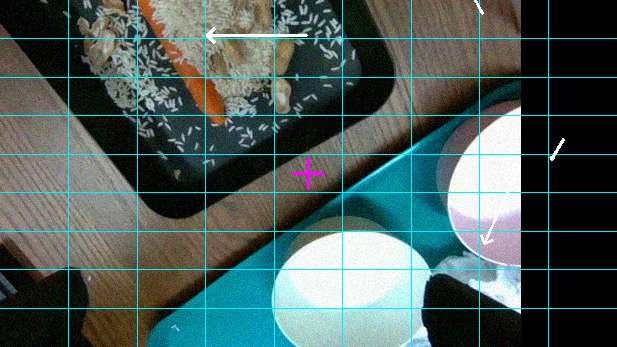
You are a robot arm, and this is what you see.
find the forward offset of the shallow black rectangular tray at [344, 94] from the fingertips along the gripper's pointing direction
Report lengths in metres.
about 0.181 m
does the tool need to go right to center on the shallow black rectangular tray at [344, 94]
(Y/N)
Y
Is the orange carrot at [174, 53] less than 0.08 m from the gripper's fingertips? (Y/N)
N
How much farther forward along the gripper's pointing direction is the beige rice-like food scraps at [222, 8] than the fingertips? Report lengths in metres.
about 0.167 m
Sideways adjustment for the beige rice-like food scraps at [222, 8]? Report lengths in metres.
left: 0.020 m
